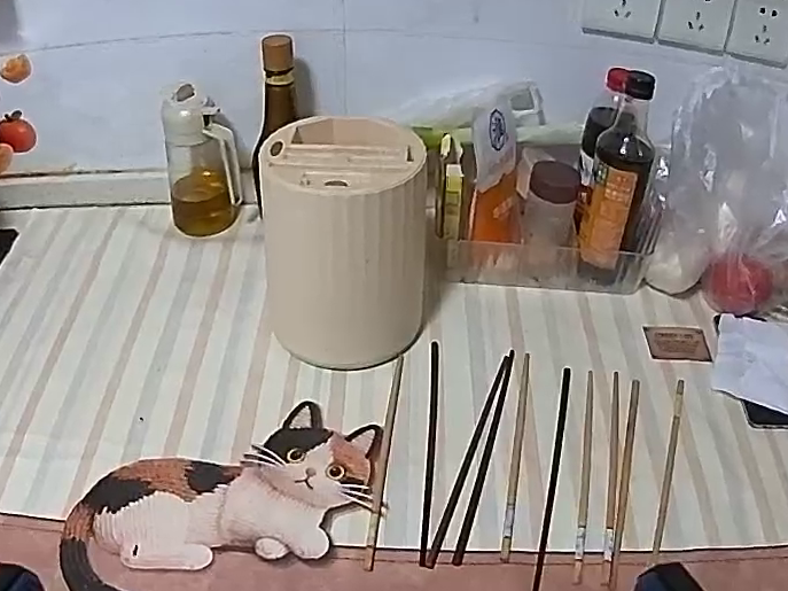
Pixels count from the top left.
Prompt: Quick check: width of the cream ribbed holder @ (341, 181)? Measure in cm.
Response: Close to 14.8 centimeters.

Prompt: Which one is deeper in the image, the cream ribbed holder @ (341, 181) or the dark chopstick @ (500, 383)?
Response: That would be the dark chopstick.

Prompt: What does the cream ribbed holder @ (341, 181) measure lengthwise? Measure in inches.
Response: Maybe 9.5 inches.

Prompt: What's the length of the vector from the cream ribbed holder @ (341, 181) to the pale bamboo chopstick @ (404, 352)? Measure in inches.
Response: About 8.2 inches.

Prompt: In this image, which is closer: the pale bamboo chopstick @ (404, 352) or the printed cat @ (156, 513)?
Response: Going with the printed cat.

